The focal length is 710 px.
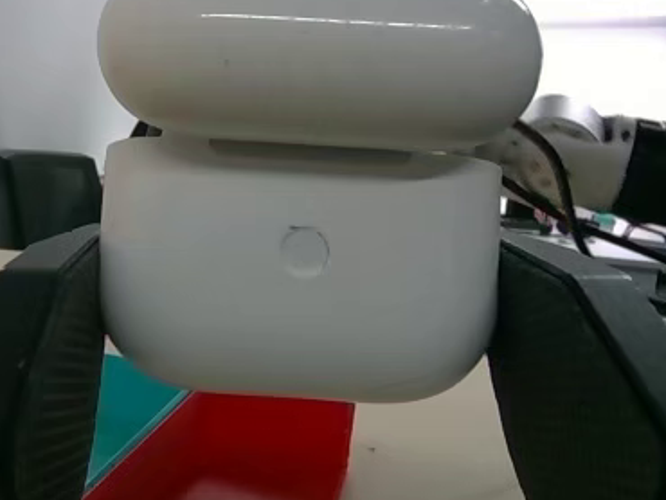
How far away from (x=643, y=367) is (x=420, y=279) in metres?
0.03

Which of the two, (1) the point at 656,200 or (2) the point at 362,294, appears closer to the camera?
(2) the point at 362,294

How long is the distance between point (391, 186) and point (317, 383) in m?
0.03

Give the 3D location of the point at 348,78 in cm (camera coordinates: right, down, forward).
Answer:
(0.2, -1.8, 7.5)

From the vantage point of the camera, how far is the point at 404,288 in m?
0.09

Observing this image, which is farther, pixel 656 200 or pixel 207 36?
pixel 656 200

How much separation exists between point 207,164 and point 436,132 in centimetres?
2.7

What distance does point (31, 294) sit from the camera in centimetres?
7.3

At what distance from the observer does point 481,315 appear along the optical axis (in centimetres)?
9.0

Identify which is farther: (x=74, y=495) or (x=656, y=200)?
(x=656, y=200)

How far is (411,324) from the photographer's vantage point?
0.282 ft

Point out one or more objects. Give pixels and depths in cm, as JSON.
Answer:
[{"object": "white case", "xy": [299, 259], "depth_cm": 8.5}]

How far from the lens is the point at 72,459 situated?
74 millimetres

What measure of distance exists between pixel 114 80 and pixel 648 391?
2.44 inches

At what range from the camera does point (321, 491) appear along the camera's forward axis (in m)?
0.34

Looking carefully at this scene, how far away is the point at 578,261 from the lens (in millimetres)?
87

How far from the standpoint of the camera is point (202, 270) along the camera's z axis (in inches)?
3.30

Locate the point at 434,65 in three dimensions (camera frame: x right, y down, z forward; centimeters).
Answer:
(1.1, -2.0, 7.6)
